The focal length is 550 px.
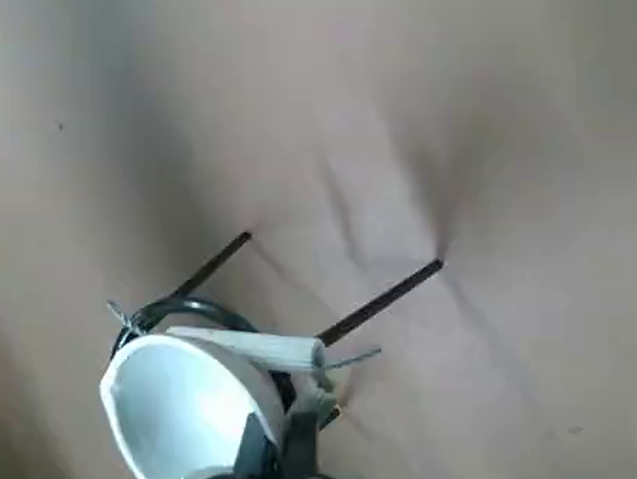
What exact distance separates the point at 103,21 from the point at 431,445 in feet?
1.006

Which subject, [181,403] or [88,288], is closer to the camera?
[181,403]

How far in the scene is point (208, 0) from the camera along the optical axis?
288 mm

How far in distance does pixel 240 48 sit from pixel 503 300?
0.606ft

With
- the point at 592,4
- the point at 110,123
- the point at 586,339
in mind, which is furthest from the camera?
the point at 110,123

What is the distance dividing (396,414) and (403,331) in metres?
0.051

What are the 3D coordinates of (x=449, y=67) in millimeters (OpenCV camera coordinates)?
(59, -78, 247)

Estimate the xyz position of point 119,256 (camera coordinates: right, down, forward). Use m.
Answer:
(-0.132, 0.011, 0.360)

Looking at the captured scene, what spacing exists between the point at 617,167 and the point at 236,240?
197mm

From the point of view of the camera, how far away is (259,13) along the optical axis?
0.914 feet

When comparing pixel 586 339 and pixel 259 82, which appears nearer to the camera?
pixel 586 339

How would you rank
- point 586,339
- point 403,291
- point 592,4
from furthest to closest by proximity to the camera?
point 403,291, point 586,339, point 592,4

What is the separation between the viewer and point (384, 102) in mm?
264

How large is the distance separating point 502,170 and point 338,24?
10.4 cm

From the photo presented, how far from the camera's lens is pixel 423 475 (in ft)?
1.003

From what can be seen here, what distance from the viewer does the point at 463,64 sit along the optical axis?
245mm

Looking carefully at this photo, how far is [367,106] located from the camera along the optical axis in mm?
267

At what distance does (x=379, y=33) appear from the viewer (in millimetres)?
256

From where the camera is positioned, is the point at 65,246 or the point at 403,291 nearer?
the point at 403,291

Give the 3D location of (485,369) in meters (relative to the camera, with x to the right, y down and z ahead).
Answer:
(0.084, 0.066, 0.276)

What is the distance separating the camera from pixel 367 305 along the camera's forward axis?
11.44 inches

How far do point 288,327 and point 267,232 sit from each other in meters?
0.057

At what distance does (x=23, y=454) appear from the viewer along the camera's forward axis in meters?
0.466
